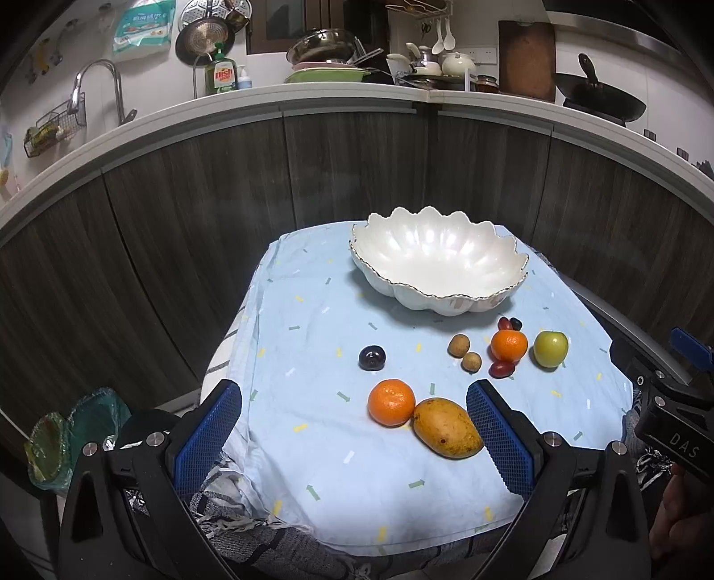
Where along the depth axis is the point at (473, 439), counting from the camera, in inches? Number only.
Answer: 7.9
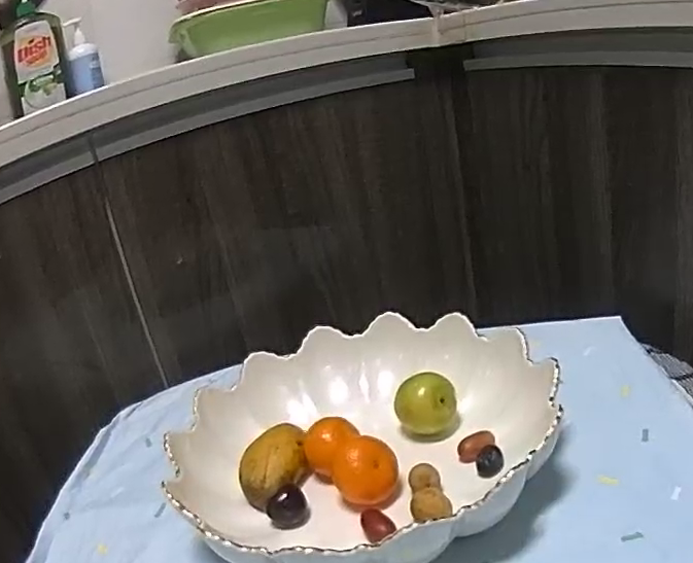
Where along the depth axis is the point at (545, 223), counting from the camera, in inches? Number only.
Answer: 28.3
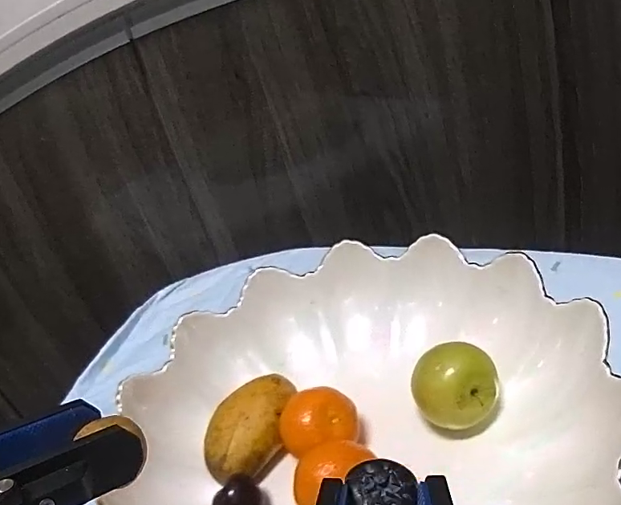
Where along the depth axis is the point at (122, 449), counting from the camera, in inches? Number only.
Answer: 5.4
